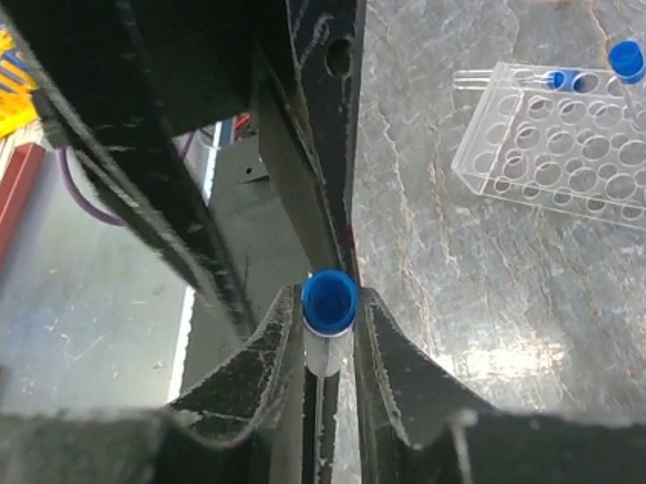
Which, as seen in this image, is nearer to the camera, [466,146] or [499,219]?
[499,219]

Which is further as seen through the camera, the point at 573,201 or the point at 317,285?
the point at 573,201

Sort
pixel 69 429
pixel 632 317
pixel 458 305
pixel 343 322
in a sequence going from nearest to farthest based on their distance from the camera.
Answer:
pixel 69 429 < pixel 343 322 < pixel 632 317 < pixel 458 305

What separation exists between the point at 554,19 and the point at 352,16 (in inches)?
12.12

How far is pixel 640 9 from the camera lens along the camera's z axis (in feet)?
1.15

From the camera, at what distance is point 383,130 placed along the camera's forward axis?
17.31 inches

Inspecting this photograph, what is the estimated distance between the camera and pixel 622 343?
0.950 feet

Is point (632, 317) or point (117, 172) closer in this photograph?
point (117, 172)

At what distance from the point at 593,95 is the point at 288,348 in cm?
31.3

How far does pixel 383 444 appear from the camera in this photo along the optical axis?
0.07m

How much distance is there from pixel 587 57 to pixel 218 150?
31.9cm

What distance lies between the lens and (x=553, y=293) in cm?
31.9

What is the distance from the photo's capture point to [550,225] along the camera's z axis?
33.4 cm

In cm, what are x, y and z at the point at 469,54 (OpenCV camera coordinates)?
(10.4, -13.4, 41.9)

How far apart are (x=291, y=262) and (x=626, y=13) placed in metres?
0.27

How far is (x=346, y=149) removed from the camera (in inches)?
5.99

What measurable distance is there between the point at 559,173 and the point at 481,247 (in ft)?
0.20

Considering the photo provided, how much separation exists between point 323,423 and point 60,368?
0.992 ft

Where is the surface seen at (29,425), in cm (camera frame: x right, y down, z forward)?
(-1.7, 1.0, 3.5)

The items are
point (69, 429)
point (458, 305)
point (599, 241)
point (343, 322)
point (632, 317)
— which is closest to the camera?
point (69, 429)

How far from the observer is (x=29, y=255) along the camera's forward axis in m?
0.68

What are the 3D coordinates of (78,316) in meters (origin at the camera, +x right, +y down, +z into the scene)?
(-0.230, 0.070, 0.573)

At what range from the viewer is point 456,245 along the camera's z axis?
0.37 m
